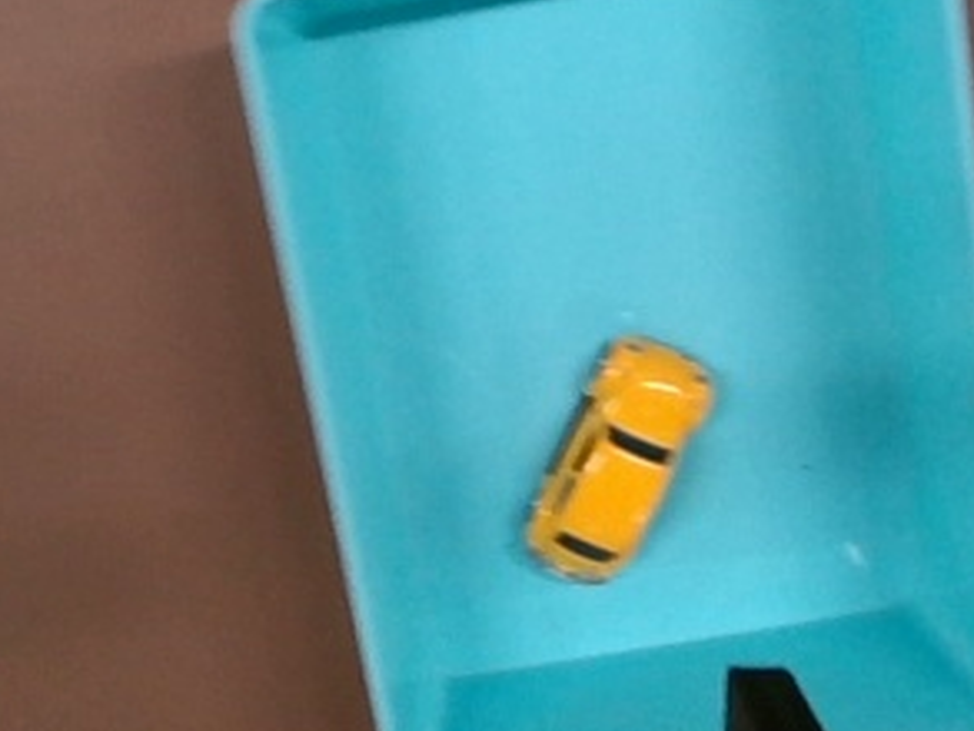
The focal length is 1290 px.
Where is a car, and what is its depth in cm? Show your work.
Position in the image: (646, 403)
Edge pixels: (562, 572), (673, 349)
Size in the image = √((673 - 562)² + (572 - 349)²) = 249 px
Physical size ≈ 10.6 cm
Depth = focal length × physical size / size in the image = 1290 × 10.6 / 249 = 54.9 cm
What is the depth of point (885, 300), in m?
0.547
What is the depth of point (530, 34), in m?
0.535
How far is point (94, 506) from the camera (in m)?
0.571
